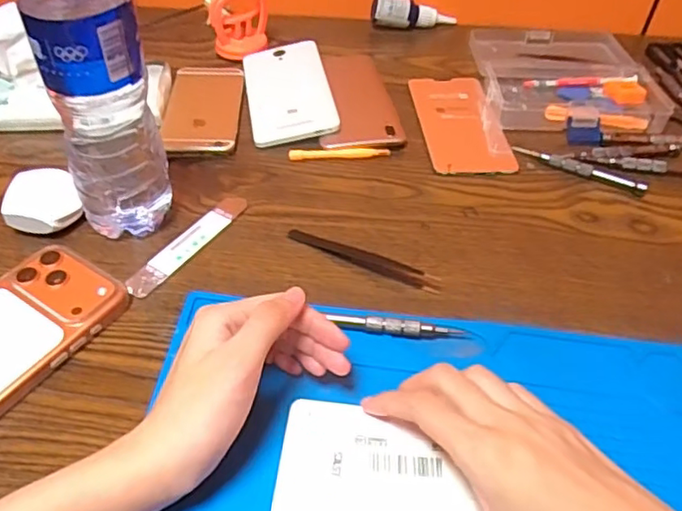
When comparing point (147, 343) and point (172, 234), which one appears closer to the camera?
point (147, 343)

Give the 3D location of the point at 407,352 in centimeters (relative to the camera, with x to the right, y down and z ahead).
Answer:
(4.1, 6.0, 37.8)

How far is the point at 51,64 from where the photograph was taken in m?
0.34

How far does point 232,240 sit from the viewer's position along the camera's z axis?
440 millimetres

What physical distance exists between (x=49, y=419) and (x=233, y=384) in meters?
0.13

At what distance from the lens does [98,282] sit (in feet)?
1.28

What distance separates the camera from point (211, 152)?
505 mm

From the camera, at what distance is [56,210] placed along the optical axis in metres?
0.43

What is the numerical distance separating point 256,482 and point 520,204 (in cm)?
29.6

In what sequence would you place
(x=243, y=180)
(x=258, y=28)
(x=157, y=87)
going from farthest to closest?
(x=258, y=28), (x=157, y=87), (x=243, y=180)

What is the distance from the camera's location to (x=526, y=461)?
0.26 m

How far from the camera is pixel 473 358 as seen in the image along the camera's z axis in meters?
0.37

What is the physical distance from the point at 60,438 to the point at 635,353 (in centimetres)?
33.8

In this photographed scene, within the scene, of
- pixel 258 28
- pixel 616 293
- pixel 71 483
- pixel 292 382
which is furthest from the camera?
pixel 258 28

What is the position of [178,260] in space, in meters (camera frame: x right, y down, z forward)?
(-0.115, 0.004, 0.423)

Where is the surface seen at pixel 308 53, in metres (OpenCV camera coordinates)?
(-0.033, -0.200, 0.604)

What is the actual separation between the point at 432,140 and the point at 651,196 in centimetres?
17.7

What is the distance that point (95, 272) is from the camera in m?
0.40

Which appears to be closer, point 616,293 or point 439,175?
point 616,293

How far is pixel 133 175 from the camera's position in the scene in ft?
1.31

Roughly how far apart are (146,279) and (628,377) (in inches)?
12.08

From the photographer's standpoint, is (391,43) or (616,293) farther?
(391,43)

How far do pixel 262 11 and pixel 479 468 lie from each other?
0.52 metres
